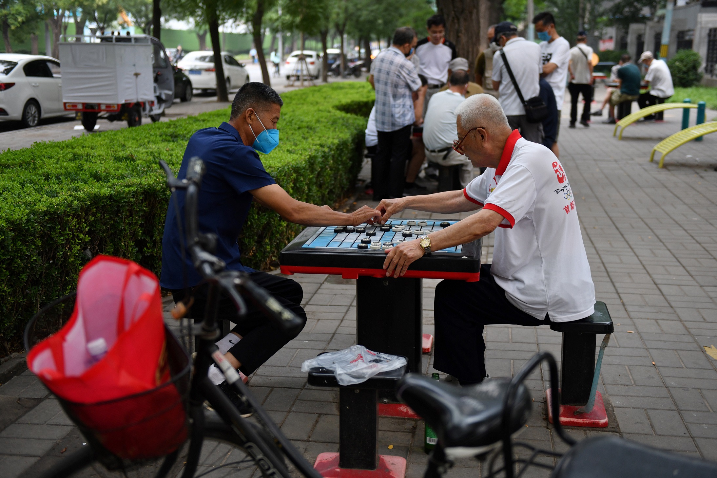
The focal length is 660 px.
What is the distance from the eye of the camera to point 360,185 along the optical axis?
10164 mm

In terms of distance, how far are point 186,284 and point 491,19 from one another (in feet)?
83.1

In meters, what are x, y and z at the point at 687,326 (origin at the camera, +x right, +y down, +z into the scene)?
(2.42, 0.64, 4.84)

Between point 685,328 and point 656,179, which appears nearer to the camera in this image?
point 685,328

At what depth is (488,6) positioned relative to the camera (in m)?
17.6

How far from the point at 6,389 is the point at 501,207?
300cm

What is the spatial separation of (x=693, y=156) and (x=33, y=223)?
11.9 metres

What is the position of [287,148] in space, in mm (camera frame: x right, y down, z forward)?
(-756, -957, 6984)

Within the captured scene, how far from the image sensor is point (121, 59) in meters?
14.5

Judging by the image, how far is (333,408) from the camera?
371 centimetres

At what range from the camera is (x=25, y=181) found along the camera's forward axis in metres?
4.54

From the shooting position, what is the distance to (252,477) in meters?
3.05

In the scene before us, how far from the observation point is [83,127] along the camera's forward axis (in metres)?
15.3

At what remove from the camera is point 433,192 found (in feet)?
30.9

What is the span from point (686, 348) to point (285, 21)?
2872cm

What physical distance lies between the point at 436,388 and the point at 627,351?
9.70ft

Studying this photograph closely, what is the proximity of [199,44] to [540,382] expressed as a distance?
218 ft

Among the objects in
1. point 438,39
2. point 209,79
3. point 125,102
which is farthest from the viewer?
point 209,79

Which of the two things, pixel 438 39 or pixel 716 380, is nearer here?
pixel 716 380

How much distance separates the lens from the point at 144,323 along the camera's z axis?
5.91ft

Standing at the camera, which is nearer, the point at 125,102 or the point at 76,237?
the point at 76,237

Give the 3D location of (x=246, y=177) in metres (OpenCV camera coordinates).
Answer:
(-0.58, -0.32, 3.40)

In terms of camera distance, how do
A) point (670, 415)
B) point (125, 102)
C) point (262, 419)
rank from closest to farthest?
point (262, 419) < point (670, 415) < point (125, 102)
